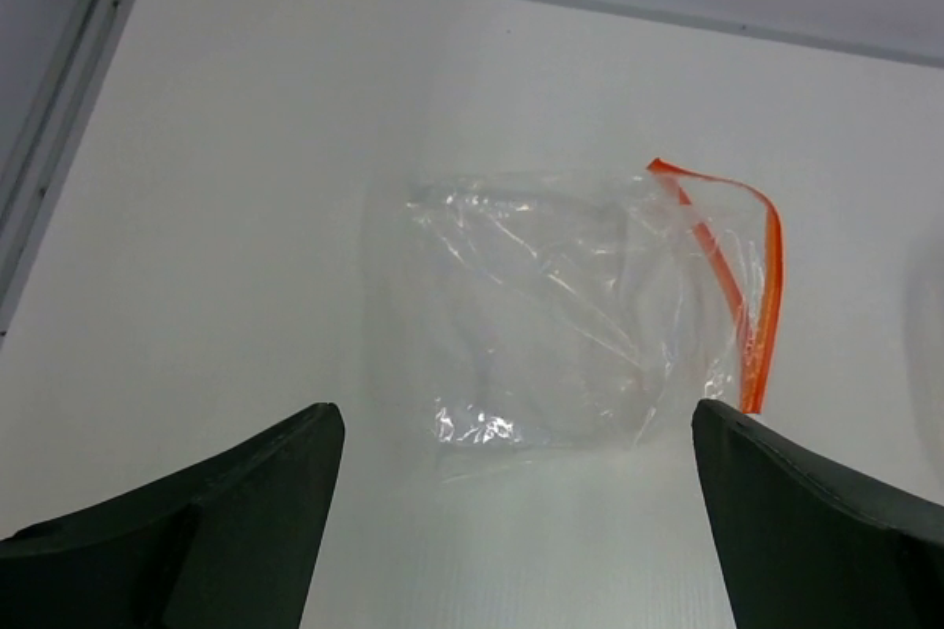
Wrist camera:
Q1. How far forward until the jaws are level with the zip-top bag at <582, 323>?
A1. ~22.9 centimetres

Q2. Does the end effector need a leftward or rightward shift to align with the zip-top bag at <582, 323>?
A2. right

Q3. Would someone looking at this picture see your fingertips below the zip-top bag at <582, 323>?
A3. yes

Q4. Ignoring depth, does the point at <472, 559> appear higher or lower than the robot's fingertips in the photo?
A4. lower

